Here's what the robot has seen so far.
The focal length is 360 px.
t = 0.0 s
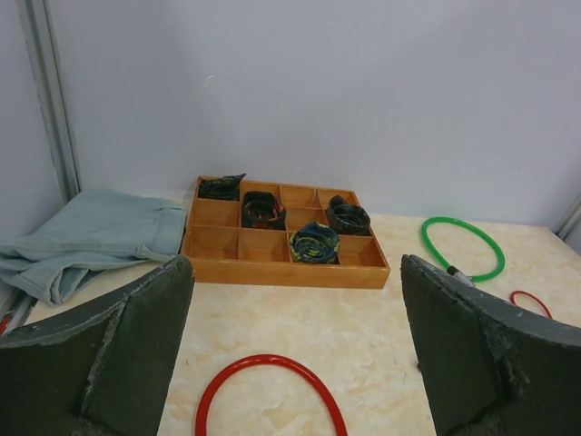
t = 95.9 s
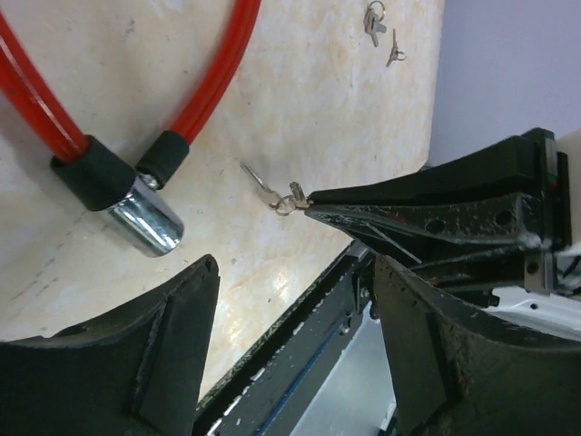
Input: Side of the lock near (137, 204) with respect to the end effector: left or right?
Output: left
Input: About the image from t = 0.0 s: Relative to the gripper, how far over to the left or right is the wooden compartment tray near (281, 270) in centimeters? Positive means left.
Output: +2.5
